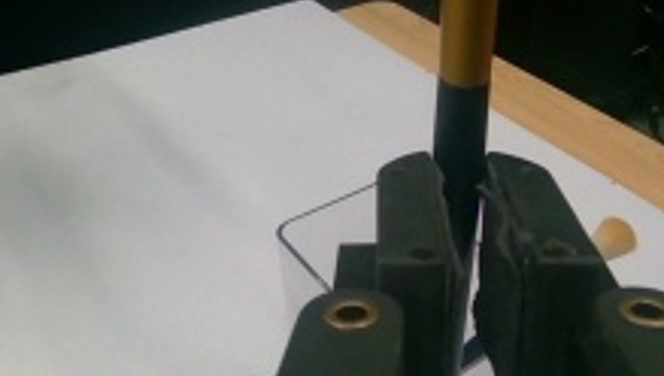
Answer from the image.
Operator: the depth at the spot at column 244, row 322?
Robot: About 36.0 cm from the camera.
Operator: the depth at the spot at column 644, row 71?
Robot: About 175.2 cm from the camera.
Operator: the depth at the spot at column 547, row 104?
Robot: About 56.3 cm from the camera.
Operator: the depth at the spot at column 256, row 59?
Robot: About 59.9 cm from the camera.
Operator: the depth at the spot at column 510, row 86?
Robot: About 58.9 cm from the camera.
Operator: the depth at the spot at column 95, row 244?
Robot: About 41.2 cm from the camera.
